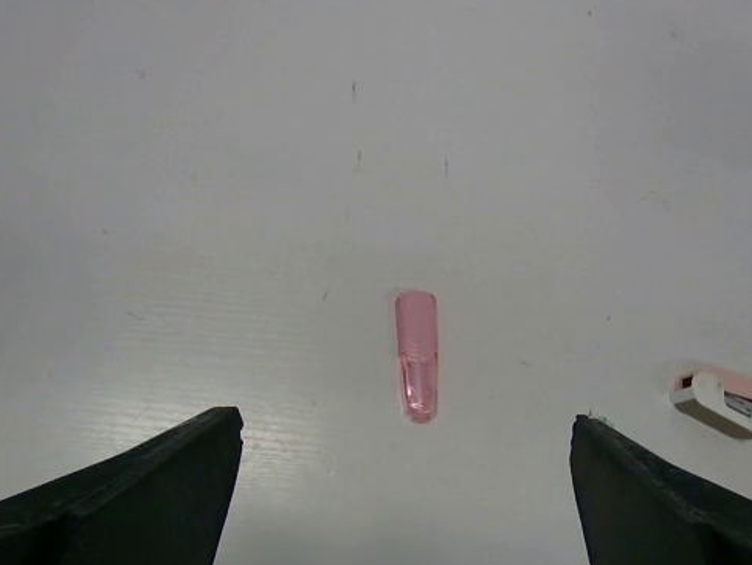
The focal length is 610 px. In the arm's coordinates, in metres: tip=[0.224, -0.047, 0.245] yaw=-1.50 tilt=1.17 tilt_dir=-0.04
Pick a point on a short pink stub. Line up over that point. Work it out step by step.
Short pink stub: at (417, 332)
Spot straight below the gripper: (318, 484)
Offset right in the image: about 0.057 m
Offset up in the image: about 0.098 m
Image right, in the arm's axes = (cos(yaw), sin(yaw)) = (cos(-1.50), sin(-1.50)) = (0.071, -0.997)
Image up, in the arm's axes = (-sin(yaw), cos(yaw)) = (0.997, 0.071)
Move = offset right * image right + offset up * image up = 0.057 * (0.071, -0.997) + 0.098 * (0.997, 0.071) = (0.102, -0.050) m
Target = tip + move = (0.224, -0.047) + (0.102, -0.050) = (0.326, -0.097) m
Length of the move = sqrt(0.102^2 + (-0.050)^2) = 0.114 m
Lined up already (within 0.02 m)? 0.114 >= 0.02, so no
